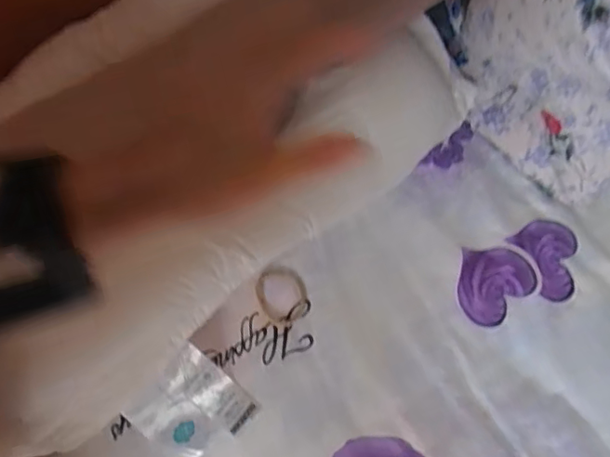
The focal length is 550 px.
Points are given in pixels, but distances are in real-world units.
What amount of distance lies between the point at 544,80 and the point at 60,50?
499 mm

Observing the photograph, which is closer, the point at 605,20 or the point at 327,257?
the point at 605,20

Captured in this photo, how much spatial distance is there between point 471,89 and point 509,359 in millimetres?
303

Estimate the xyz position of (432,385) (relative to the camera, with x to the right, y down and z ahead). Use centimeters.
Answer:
(12.4, 15.2, 53.0)

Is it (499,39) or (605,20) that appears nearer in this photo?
(605,20)

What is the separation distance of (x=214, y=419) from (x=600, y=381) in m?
0.371

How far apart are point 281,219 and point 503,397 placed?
0.274 metres

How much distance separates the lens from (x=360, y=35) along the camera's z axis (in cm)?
52.9

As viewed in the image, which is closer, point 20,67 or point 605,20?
point 605,20

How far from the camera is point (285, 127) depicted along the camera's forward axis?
1.709 feet

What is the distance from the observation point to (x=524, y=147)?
64.0cm

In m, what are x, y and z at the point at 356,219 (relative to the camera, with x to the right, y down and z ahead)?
(0.057, -0.010, 0.599)

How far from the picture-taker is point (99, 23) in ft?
1.860

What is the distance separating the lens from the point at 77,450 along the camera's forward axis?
1.640ft

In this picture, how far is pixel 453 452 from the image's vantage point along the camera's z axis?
49.9cm

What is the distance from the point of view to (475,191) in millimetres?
628

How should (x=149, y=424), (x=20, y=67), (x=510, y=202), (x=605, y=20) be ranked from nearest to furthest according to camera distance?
(x=605, y=20)
(x=149, y=424)
(x=20, y=67)
(x=510, y=202)

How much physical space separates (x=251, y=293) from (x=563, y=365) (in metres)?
0.318

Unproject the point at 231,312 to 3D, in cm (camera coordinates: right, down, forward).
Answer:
(-7.6, 8.6, 55.9)

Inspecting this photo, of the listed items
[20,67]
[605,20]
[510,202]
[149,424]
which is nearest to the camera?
[605,20]

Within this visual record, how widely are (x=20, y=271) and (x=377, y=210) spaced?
427 mm

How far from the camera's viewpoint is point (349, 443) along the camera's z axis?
51.0 cm

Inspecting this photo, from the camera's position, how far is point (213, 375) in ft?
1.713
